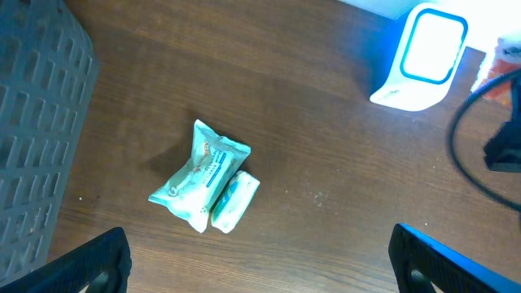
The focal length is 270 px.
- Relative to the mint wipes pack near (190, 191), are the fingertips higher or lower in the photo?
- lower
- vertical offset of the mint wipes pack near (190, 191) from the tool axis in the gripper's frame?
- down: 0.117 meters
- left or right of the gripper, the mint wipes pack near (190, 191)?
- left
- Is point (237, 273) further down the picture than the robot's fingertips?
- yes
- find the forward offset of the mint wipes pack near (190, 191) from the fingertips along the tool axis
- about 0.192 meters
